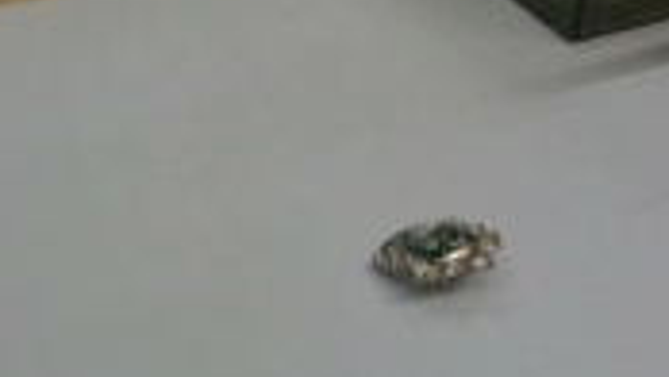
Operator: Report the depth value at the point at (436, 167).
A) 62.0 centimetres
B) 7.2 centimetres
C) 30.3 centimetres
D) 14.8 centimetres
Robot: C) 30.3 centimetres
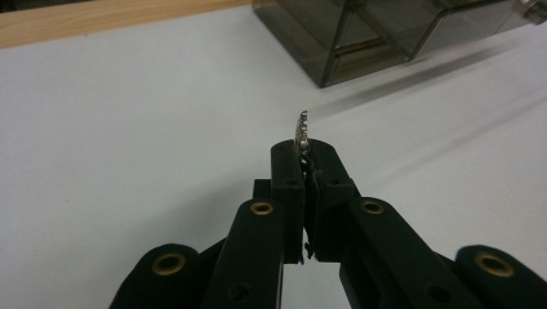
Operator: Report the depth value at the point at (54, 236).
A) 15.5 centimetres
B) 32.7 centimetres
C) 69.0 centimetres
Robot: A) 15.5 centimetres
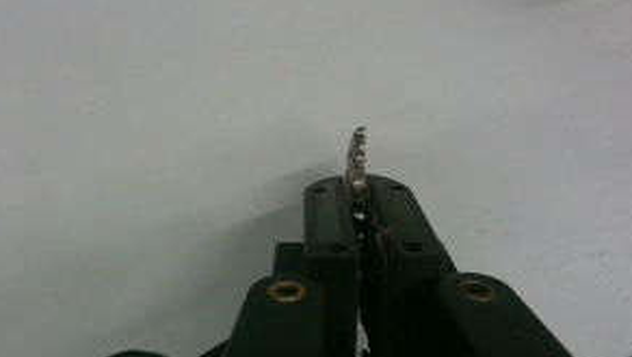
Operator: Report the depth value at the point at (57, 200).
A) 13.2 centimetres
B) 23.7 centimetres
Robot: A) 13.2 centimetres
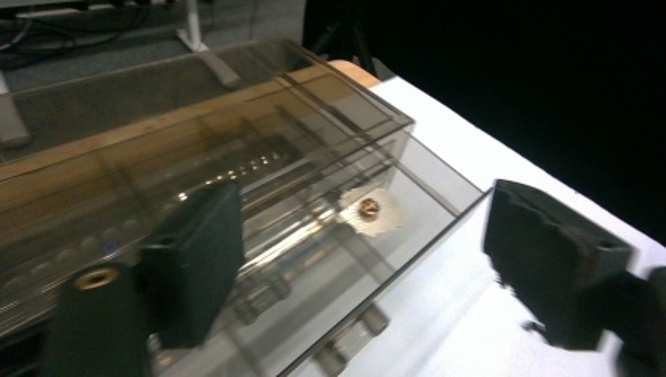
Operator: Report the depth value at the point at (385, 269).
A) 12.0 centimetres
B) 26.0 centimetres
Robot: B) 26.0 centimetres
